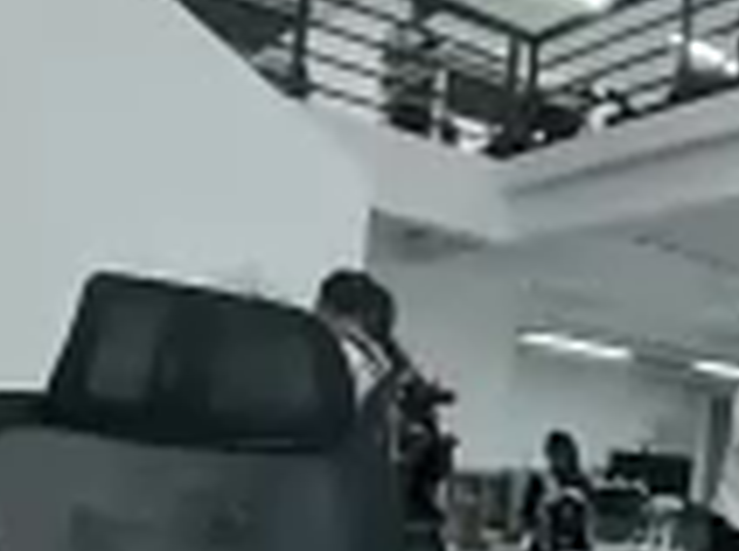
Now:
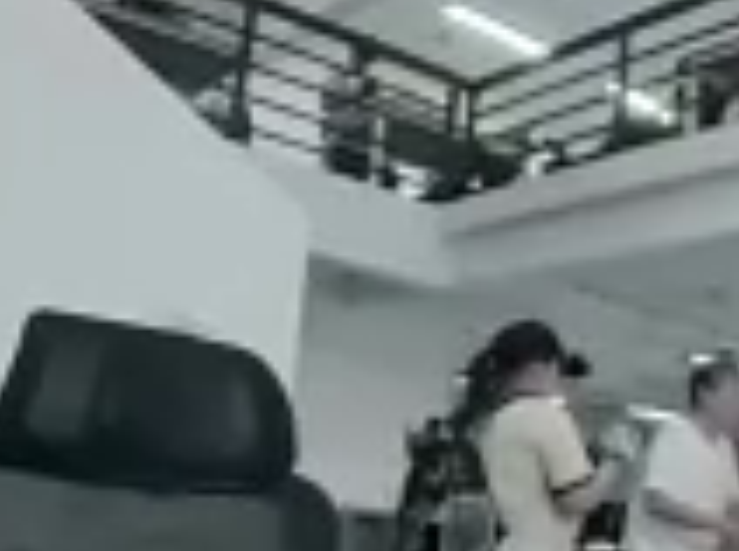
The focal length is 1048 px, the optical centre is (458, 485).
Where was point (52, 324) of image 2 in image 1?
[112, 286]
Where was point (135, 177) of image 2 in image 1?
[195, 137]
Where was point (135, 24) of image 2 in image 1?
out of view
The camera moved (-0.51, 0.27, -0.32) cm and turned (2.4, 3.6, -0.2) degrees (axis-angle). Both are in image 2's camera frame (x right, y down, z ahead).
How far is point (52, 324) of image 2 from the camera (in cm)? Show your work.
In image 1: (112, 286)
Lens distortion: too large to triangulate
Depth ~ 104.6 cm
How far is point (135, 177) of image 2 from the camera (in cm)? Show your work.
In image 1: (195, 137)
Lens distortion: too large to triangulate
Depth ~ 336.3 cm
